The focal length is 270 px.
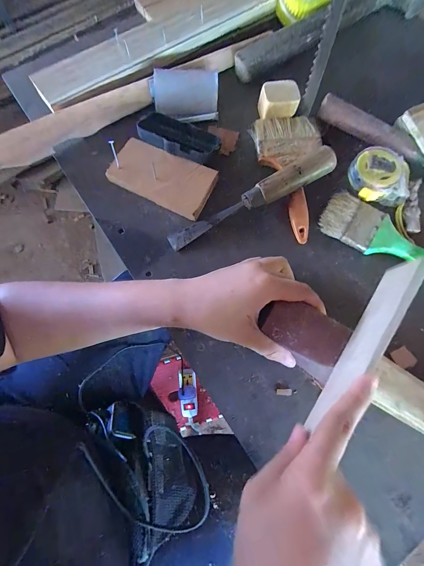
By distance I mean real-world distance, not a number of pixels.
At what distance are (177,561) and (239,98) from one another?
0.702m

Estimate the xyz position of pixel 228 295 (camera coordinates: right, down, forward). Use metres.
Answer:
(0.016, 0.012, 0.261)

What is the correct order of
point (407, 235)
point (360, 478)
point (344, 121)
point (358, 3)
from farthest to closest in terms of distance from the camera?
point (358, 3) → point (344, 121) → point (407, 235) → point (360, 478)

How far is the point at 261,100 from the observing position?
37.5 centimetres

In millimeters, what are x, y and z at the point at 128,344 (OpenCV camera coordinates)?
(-148, 109, 483)

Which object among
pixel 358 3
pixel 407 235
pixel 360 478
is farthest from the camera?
pixel 358 3

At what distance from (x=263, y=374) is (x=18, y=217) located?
1.335 metres

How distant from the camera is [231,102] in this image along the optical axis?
0.435m

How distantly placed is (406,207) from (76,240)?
3.606 ft

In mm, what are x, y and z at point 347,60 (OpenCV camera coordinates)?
(247, -405, 495)

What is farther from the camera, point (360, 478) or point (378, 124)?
point (378, 124)

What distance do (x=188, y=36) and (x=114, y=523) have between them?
0.667 metres

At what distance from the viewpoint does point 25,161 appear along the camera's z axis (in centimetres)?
37.2

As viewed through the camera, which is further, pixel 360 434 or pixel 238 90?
pixel 238 90

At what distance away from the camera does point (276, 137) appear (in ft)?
1.233

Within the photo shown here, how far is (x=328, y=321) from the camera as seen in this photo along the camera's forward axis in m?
0.274

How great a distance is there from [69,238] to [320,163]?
1.072m

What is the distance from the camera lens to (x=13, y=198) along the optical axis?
118.8 cm

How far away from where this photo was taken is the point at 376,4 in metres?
0.428

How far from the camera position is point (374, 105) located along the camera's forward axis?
0.564 metres

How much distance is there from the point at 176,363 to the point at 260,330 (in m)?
0.619

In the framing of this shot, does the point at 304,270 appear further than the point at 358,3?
No

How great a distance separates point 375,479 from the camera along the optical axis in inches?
10.75
